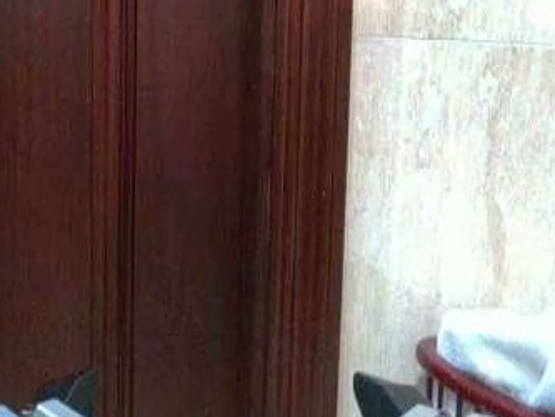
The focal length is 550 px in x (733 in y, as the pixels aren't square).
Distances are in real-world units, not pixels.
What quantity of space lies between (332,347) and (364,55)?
0.640 feet

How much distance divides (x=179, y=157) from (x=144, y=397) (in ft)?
0.663

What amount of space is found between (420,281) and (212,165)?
0.223 metres

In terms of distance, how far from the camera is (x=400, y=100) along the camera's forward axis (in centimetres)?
50.3

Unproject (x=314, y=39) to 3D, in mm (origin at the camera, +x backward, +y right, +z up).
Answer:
(-469, 29, 108)

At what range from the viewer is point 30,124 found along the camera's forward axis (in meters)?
0.537

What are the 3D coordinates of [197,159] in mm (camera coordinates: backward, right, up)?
(-572, -86, 40)

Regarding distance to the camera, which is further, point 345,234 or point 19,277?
point 19,277

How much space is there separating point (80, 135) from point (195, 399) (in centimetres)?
24.9

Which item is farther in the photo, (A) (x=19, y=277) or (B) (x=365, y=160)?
(A) (x=19, y=277)

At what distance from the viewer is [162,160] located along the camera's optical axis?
565mm

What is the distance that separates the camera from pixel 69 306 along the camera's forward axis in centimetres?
56.0

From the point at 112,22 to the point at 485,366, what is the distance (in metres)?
0.415

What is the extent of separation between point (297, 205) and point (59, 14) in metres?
0.289

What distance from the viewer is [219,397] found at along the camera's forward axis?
23.46 inches

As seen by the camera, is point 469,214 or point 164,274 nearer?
point 469,214

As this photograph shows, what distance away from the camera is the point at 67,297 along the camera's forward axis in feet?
1.833

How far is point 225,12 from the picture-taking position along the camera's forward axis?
0.565 meters

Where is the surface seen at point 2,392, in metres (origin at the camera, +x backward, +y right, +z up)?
(-0.553, -0.299, -0.151)

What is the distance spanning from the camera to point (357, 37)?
1.614 ft

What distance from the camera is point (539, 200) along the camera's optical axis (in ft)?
1.753
